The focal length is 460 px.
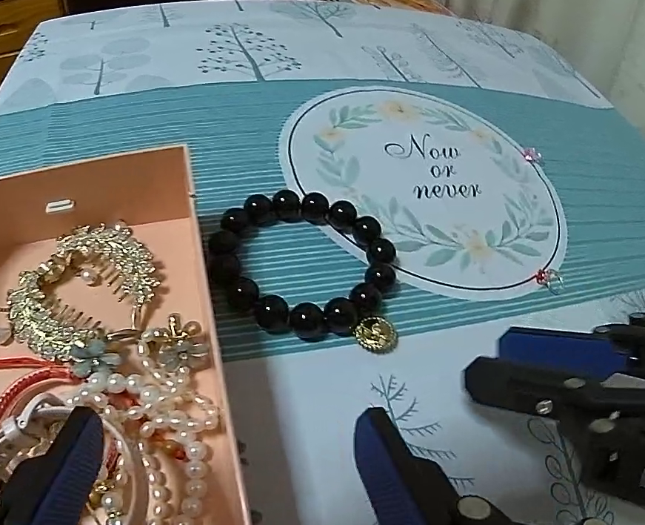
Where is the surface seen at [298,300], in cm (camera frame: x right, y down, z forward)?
(-1.1, 1.8, 21.2)

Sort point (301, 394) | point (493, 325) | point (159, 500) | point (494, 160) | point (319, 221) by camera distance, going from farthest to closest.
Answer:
point (494, 160) → point (319, 221) → point (493, 325) → point (301, 394) → point (159, 500)

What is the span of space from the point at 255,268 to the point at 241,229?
22 millimetres

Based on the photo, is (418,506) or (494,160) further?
(494,160)

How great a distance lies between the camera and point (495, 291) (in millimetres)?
238

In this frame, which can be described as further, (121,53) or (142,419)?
(121,53)

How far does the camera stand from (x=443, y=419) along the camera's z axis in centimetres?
18.7

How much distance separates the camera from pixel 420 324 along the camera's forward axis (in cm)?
21.5

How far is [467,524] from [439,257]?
0.184 meters

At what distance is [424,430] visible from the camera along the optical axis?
0.182 metres

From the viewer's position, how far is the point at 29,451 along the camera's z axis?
12.5 cm

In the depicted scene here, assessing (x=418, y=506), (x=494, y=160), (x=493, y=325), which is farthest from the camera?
(x=494, y=160)

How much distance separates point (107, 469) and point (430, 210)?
219mm

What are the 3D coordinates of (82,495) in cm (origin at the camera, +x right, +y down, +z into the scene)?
(-5.2, 5.2, 8.2)

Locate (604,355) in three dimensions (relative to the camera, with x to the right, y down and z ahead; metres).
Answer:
(0.116, 0.033, 0.156)

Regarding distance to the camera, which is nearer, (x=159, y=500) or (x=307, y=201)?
(x=159, y=500)

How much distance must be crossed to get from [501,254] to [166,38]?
33.8cm

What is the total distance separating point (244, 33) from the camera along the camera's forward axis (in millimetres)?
392

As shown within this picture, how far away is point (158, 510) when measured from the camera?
138 millimetres

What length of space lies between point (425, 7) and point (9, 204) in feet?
2.990

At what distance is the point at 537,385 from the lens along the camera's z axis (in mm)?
143

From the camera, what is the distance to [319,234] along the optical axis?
0.240m

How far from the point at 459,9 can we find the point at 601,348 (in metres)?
0.976
